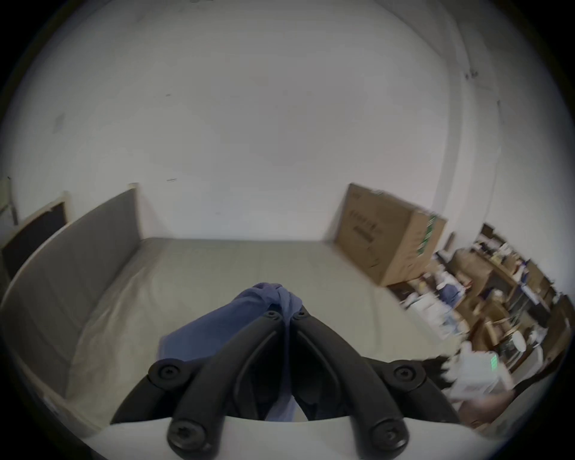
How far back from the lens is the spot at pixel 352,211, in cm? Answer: 121 centimetres
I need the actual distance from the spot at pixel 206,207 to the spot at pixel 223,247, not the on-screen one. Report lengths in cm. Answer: 29 centimetres
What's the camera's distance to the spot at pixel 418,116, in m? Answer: 1.08 metres
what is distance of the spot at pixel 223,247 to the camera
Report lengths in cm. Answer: 104 centimetres
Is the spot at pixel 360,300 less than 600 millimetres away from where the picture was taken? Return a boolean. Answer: false
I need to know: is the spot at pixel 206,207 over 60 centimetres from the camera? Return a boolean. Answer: true
